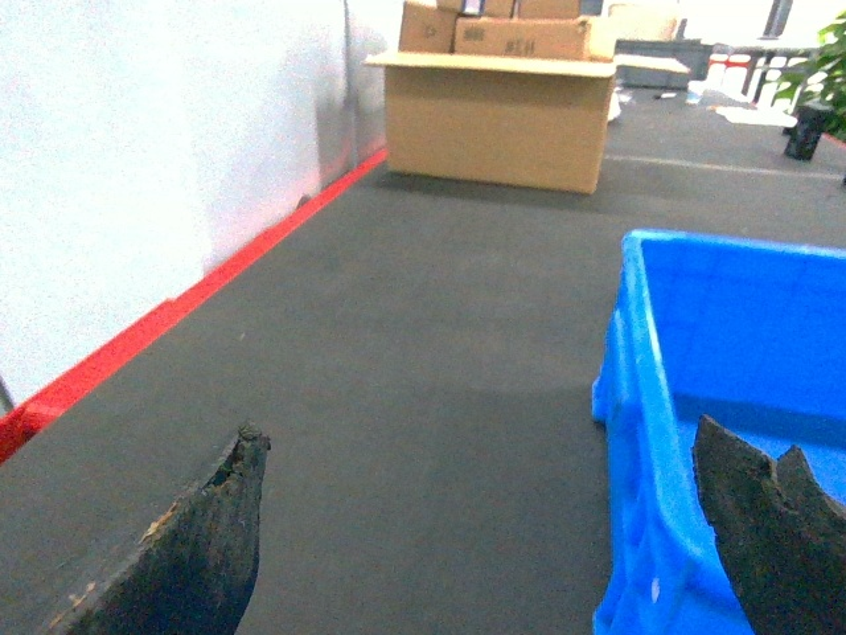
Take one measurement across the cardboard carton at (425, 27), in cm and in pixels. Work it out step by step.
Real size ≈ 10.8 cm
Opposite edges: (401, 25), (453, 31)
Size in the image = √((453 - 401)² + (31 - 25)²) = 52 px
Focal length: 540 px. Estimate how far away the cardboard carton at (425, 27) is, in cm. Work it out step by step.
Depth = focal length · real size / size in the image = 540 · 10.8 / 52 = 112.2 cm
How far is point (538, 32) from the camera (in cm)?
98.4
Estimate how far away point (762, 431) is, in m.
0.476
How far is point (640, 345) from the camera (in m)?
0.313
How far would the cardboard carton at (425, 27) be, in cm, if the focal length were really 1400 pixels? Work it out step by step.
Depth = focal length · real size / size in the image = 1400 · 10.8 / 52 = 290.8 cm
